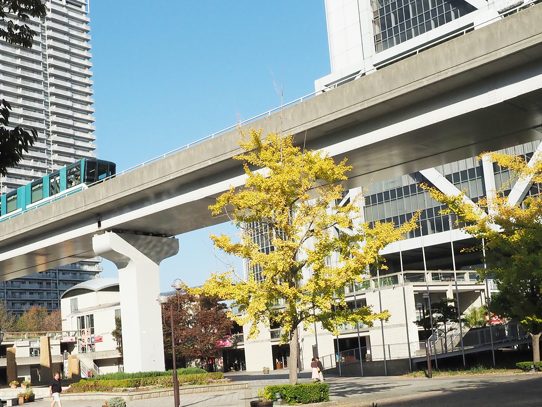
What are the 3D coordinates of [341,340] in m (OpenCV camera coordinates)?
(6.52, 12.56, 58.16)

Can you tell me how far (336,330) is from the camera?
2112 cm

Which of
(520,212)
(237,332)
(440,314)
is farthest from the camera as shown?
(237,332)

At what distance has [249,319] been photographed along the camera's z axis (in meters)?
20.6

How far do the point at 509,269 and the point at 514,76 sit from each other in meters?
7.81

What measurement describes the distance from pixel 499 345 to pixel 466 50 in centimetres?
2142

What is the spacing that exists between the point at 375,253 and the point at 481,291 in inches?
1193

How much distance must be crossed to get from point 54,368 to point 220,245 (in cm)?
5011

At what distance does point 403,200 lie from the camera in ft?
206

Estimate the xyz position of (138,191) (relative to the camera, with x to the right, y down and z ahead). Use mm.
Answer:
(-5857, -515, 28450)

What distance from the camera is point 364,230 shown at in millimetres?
21570

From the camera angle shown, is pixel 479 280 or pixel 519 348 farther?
pixel 479 280

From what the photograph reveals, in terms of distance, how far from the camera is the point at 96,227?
106ft

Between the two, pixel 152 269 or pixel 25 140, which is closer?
pixel 25 140

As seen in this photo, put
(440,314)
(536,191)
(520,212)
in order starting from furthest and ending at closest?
(536,191)
(440,314)
(520,212)

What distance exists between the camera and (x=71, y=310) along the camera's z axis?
72609 mm

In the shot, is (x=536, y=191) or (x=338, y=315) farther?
(x=536, y=191)

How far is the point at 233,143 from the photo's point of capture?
24.4 meters

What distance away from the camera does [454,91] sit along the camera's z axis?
62.7 ft

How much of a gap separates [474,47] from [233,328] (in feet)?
171

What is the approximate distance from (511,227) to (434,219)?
34803 mm

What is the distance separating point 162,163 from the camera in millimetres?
27122

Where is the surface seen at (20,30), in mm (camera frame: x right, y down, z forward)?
(-4325, -2978, 11261)
